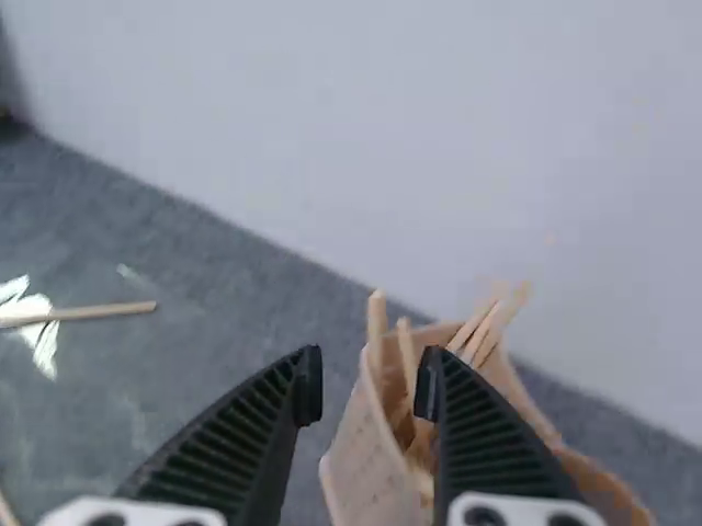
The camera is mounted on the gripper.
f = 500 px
What is the depth value of pixel (x=670, y=289), in cm? Tell me briefly.
Looking through the camera, pixel (x=670, y=289) is about 32.6 centimetres away.

does pixel (x=575, y=121) sit further than 14 centimetres away from the lens
Reply YES or NO.
YES

I want to know how far the white wall at (x=439, y=132) is from the camera. In cm, please. Answer in a sentence.
From the look of it, the white wall at (x=439, y=132) is 31.9 centimetres from the camera.

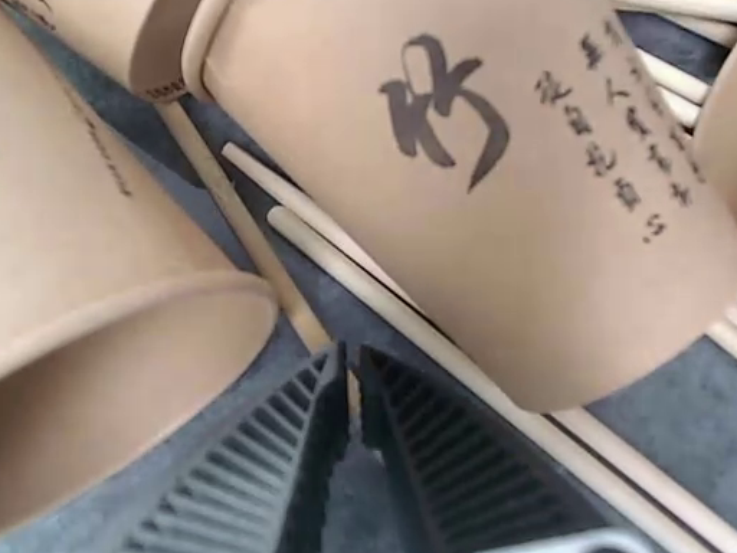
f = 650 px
What is the depth value of pixel (x=482, y=242), in cm? Tell me briefly.
Looking through the camera, pixel (x=482, y=242) is about 9.4 centimetres away.

does pixel (x=17, y=438) sit further than 20 centimetres away from the lens
Reply YES or NO.
NO

I want to know how far pixel (x=501, y=330) is from the camera. In cm, please. Answer in a sentence.
From the look of it, pixel (x=501, y=330) is 10.2 centimetres from the camera.

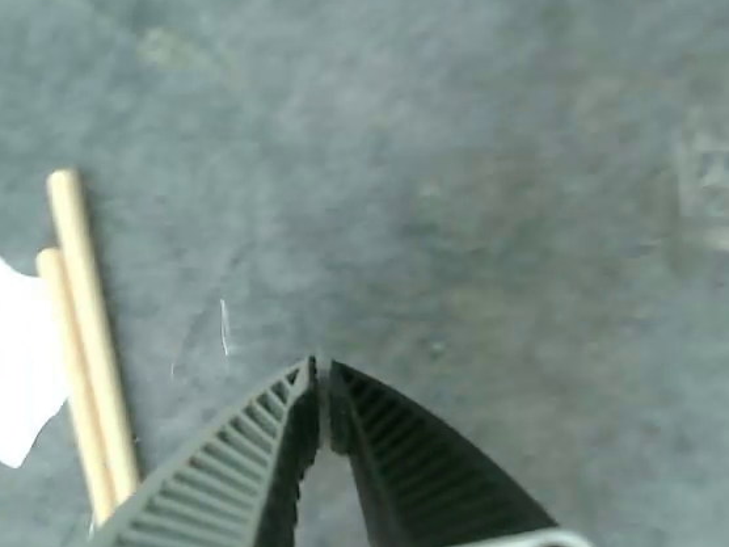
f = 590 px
What is the depth value of pixel (x=194, y=232), in cm? Tell me briefly.
Looking through the camera, pixel (x=194, y=232) is about 13.7 centimetres away.

does the white scrap at (x=1, y=360) sit further than 20 centimetres away from the lens
Reply YES or NO.
NO

I want to know how far pixel (x=190, y=190) is from the camera. In cm, please. Answer in a sentence.
From the look of it, pixel (x=190, y=190) is 13.5 centimetres from the camera.

